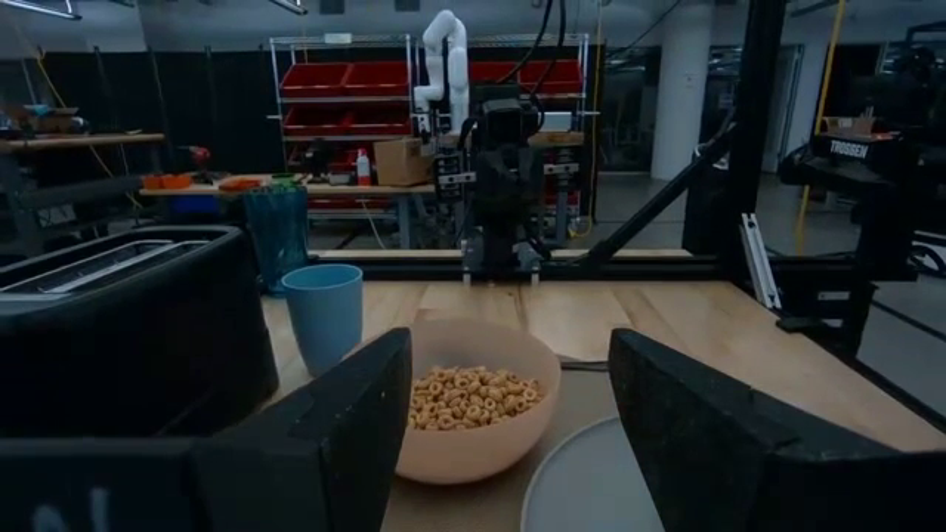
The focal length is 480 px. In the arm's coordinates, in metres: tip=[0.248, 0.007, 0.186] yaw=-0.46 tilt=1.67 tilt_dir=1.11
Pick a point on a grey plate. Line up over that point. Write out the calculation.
Grey plate: at (586, 494)
Spot straight below the gripper: below the picture
Gap right in the picture ≈ 0.063 m
Gap up in the picture ≈ 0.179 m
Picture right, in the arm's axes = (cos(yaw), sin(yaw)) = (cos(-0.46), sin(-0.46)) = (0.896, -0.444)
Picture up, in the arm's axes = (-sin(yaw), cos(yaw)) = (0.444, 0.896)
Move = gap right · picture right + gap up · picture up = 0.063 · (0.896, -0.444) + 0.179 · (0.444, 0.896) = (0.136, 0.132) m
Target = tip + move = (0.248, 0.007) + (0.136, 0.132) = (0.384, 0.139) m
Distance to move = √(0.136² + 0.132²) = 0.190 m
Lined up before moving (within 0.02 m)? 0.190 ≥ 0.02, so no
